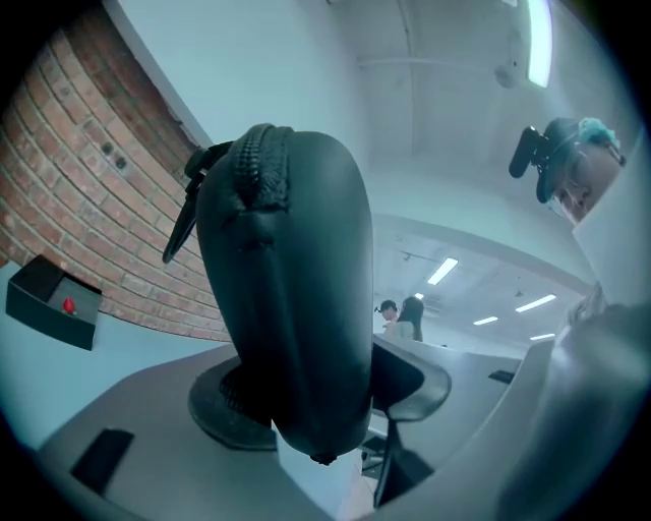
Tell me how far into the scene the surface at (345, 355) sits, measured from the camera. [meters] ~0.064 m
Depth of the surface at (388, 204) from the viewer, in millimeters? ~1323 mm
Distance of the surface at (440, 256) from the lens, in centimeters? ~232.0 cm
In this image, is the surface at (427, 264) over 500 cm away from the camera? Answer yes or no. No
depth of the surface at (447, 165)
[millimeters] ~1288 mm
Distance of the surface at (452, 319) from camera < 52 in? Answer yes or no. No
